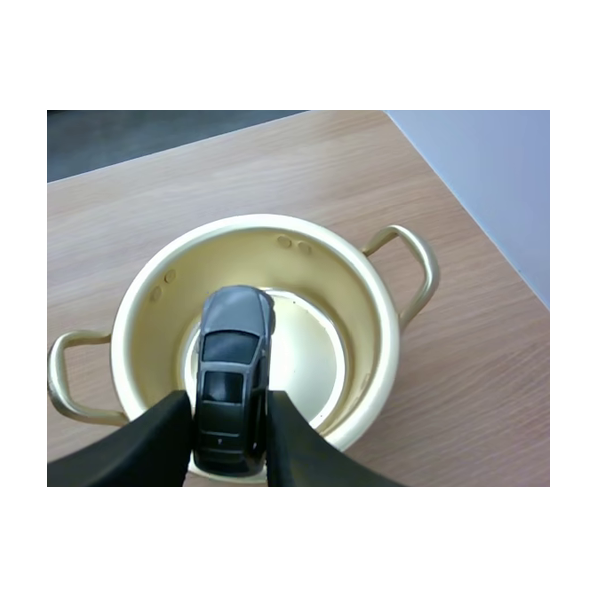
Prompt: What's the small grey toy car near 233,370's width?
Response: 0.9 inches

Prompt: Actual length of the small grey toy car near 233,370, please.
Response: 2.5 inches

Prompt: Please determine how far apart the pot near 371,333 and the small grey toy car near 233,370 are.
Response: 4.6 inches

